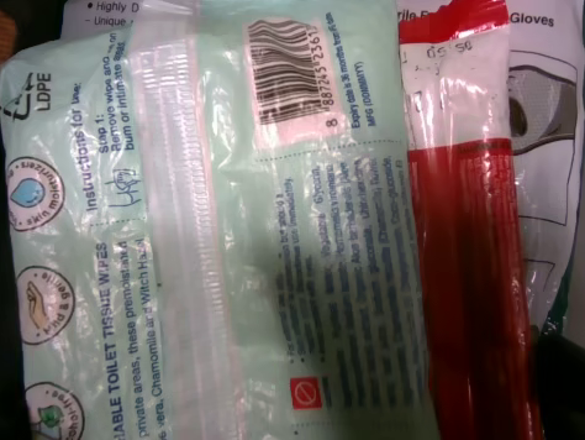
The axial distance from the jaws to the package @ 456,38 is 18 millimeters.
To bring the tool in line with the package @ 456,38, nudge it right.
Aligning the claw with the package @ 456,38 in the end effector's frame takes 26 millimeters right and 69 millimeters up.
